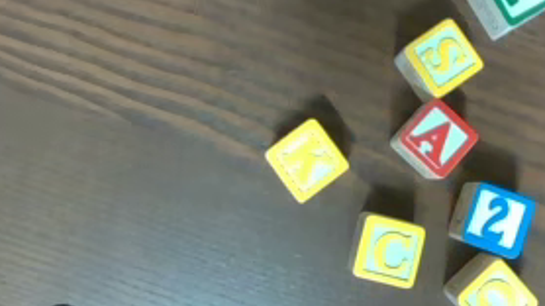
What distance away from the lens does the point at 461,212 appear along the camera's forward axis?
0.32 m

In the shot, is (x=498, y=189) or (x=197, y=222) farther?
(x=197, y=222)

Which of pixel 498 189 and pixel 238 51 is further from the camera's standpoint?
pixel 238 51

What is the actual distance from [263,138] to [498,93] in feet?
0.42

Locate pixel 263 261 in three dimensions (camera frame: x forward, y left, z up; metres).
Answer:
(0.334, 0.004, -0.056)

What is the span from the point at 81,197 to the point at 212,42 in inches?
4.14

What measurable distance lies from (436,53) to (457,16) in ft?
0.15

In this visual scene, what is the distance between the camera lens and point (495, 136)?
1.093 feet

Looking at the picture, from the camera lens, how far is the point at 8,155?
1.117 ft

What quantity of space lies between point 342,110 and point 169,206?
0.10 meters

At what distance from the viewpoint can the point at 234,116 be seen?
338 mm

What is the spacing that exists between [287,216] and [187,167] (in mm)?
58

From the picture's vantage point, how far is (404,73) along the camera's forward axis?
0.33m

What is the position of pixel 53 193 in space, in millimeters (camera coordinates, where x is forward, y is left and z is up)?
(339, 112, -20)

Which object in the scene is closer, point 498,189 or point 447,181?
point 498,189

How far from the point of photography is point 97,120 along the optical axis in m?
0.34

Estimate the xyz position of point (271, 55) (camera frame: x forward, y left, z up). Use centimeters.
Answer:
(33.9, 0.0, 5.2)

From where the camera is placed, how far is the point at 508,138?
33.3 centimetres

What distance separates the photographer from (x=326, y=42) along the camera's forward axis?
0.34 meters

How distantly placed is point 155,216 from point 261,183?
57 millimetres

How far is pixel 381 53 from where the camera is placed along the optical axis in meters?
0.34
